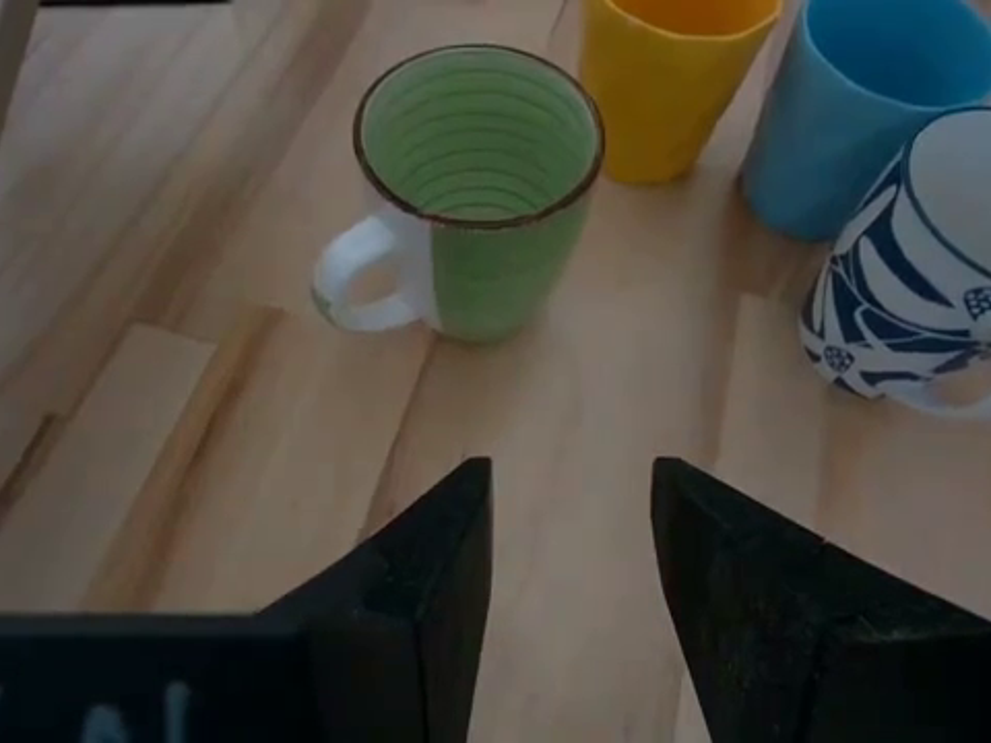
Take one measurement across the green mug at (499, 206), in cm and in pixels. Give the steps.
Actual size ≈ 7.6 cm
Endpoints: (362, 170), (580, 227)
Size in pixels = sqrt((580 - 362)^2 + (227 - 170)^2) = 225 px
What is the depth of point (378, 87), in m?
0.24
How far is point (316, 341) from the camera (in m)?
0.31
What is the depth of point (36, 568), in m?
0.26
